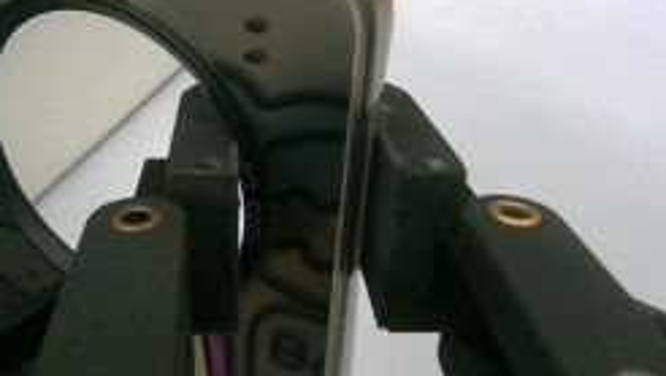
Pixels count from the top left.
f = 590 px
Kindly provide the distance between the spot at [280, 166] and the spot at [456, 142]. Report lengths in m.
Estimated: 0.209 m.
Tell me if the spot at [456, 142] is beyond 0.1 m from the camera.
yep
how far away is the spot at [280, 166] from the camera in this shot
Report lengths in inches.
The spot at [280, 166] sits about 3.4 in away.
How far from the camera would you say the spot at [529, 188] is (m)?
I'd say 0.266 m.
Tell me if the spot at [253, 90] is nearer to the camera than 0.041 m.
nope
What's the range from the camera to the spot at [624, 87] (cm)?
I'd say 28.4 cm.
